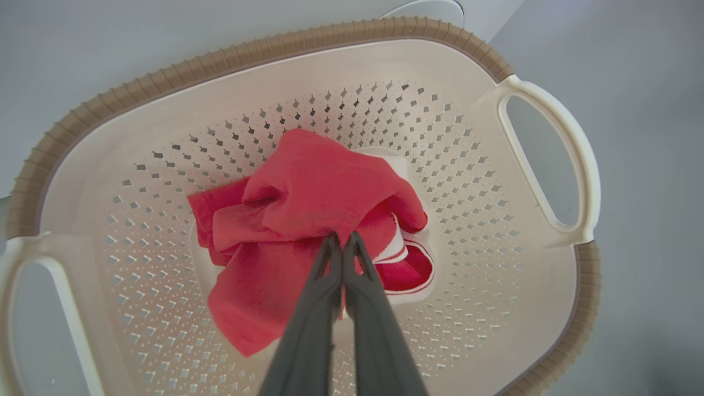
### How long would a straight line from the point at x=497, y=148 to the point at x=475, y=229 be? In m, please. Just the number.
0.070

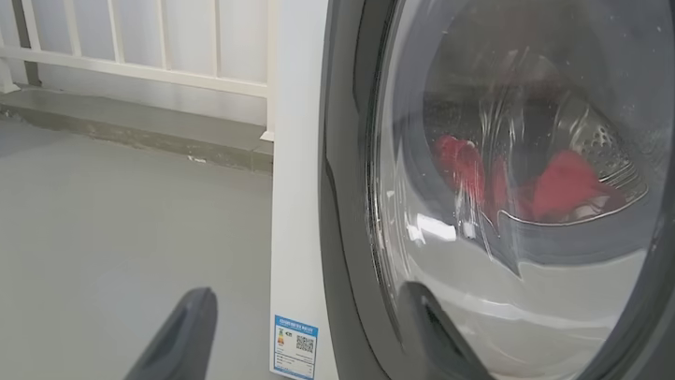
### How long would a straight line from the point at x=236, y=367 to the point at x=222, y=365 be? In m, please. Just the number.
0.021

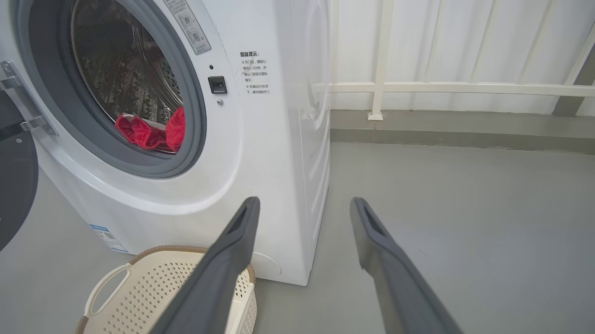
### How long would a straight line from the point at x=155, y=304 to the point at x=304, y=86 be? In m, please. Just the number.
0.544

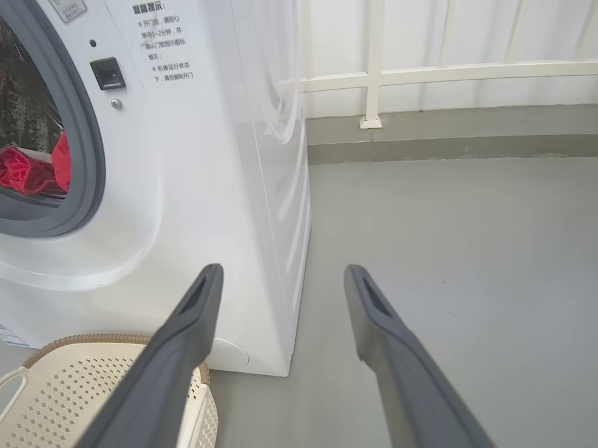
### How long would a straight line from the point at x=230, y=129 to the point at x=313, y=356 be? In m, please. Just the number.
0.394

